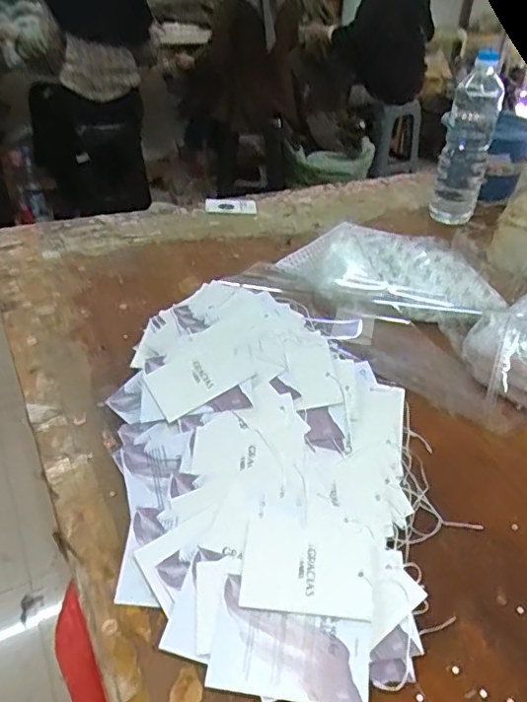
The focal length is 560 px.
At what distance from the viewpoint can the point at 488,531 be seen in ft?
1.51

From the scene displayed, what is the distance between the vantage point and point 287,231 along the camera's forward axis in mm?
950

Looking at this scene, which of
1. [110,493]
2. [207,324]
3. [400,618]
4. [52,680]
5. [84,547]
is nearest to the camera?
[400,618]

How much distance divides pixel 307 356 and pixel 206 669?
27.6 centimetres

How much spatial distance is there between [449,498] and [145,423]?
271mm

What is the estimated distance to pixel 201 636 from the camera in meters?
0.37

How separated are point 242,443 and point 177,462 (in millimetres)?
56

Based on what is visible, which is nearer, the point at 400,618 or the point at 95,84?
the point at 400,618

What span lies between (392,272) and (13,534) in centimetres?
101.2

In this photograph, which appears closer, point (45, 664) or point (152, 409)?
point (152, 409)

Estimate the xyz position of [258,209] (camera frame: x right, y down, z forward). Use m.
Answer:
(-0.010, -0.256, 1.015)

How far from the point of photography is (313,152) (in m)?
2.72

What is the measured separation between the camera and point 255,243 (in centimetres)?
91.3

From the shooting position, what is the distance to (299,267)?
0.82 metres

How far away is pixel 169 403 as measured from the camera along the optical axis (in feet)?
1.62

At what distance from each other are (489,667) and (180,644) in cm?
20.5

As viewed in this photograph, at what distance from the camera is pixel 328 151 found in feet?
9.02

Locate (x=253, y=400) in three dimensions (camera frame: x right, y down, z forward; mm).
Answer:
(-9, 44, 492)

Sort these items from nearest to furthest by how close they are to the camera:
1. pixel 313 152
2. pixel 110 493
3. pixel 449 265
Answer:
pixel 110 493 → pixel 449 265 → pixel 313 152

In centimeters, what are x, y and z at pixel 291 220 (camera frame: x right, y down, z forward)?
(4.9, -22.7, 97.3)

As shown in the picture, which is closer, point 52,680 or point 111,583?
point 111,583

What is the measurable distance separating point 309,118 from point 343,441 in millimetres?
2553

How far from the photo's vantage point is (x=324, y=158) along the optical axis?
2.81m
